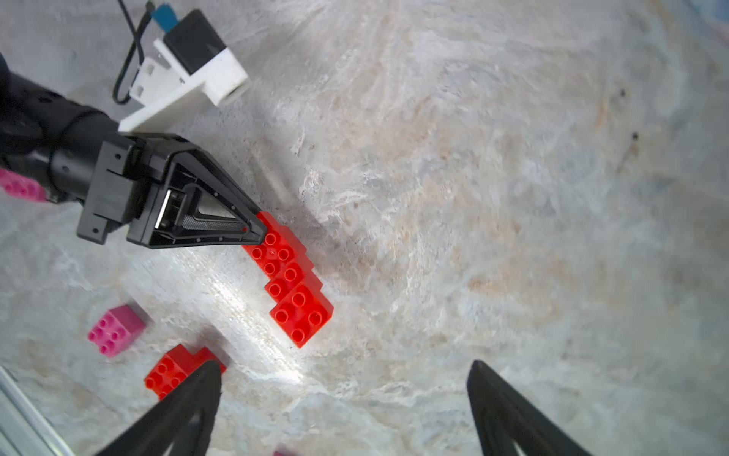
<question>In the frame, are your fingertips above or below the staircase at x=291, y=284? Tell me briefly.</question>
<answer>In the frame, the fingertips are below the staircase at x=291, y=284.</answer>
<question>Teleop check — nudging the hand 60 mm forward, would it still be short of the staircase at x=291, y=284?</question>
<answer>Yes.</answer>
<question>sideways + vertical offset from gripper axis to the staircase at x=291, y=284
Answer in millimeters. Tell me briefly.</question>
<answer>Move 47 mm left and 39 mm down.</answer>
